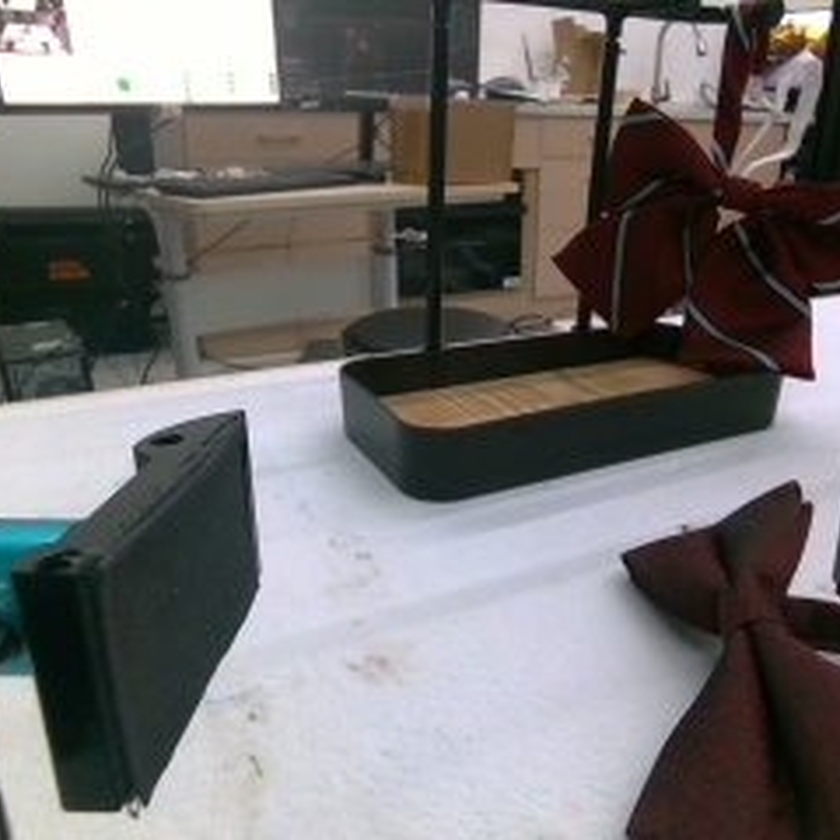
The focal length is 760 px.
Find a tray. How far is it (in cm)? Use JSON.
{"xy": [439, 428], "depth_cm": 28.0}
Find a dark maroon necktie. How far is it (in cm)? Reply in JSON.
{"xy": [656, 253], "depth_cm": 38.3}
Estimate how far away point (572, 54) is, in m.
2.84
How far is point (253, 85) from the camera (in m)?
1.69
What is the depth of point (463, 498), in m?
0.30
